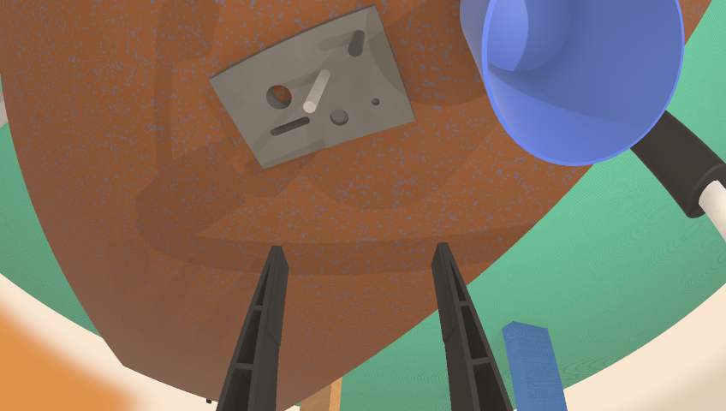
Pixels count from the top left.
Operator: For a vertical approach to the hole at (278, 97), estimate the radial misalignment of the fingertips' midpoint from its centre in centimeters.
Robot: approximately 6.5 cm
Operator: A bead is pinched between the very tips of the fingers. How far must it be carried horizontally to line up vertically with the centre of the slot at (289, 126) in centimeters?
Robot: approximately 5.7 cm
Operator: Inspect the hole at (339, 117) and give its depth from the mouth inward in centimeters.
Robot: approximately 0.6 cm
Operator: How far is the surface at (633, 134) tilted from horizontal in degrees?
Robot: approximately 81°
